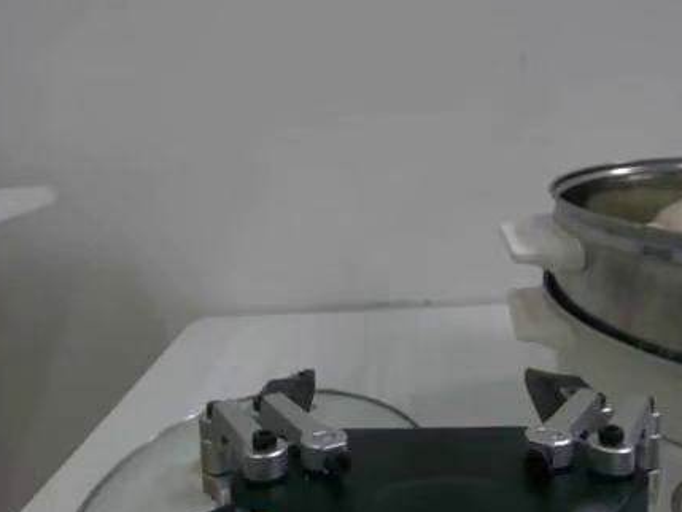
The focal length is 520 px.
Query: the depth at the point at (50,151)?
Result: Around 28in
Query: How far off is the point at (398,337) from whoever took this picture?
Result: Around 26in
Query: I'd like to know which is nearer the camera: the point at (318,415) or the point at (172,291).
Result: The point at (318,415)
